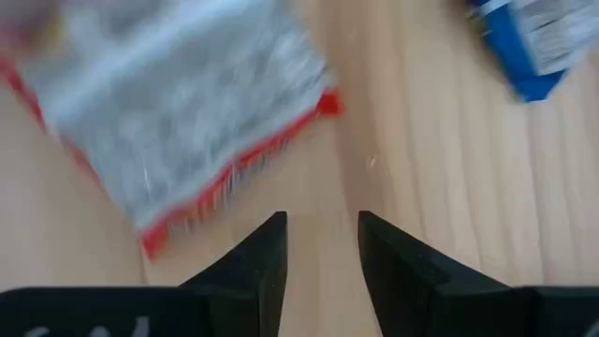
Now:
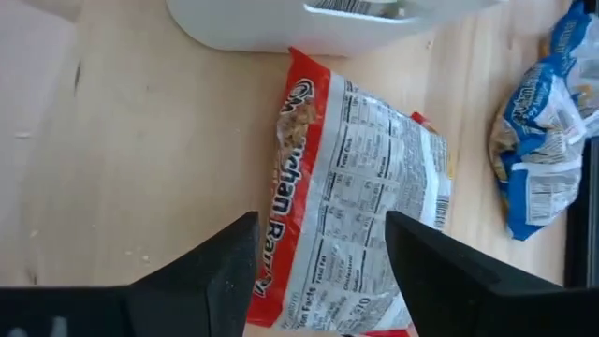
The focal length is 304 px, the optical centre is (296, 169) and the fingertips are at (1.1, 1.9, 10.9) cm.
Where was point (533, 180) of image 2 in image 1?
[522, 14]
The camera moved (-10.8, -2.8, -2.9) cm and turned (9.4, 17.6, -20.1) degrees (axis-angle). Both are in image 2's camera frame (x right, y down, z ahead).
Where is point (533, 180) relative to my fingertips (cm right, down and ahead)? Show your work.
Same point in image 1: (522, 14)
Lens distortion: small
Corrected for the turn = (522, 14) rotated by (-9.4, -17.6, 20.1) degrees = (418, 145)
Disparity in x = 418 - 533 = -115 px
Pixels from centre = 418 - 296 = 122 px
Depth = (focal length × move right - pixels from centre × move ahead) / disparity = (304 × (-10.8) - 122 × (-2.9)) / (-115) = (-3283.2 - (-353.8)) / (-115) = -2929.4 / (-115) = 25.5 cm
Right of the camera ≈ 20.1 cm
Down from the camera ≈ 0.9 cm
Offset = (right, down, depth) - fingertips = (20.1, 0.9, 25.5) - (1.1, 1.9, 10.9) = (19.0, -1.0, 14.6) cm
Would closing now pinch that exact spot? no
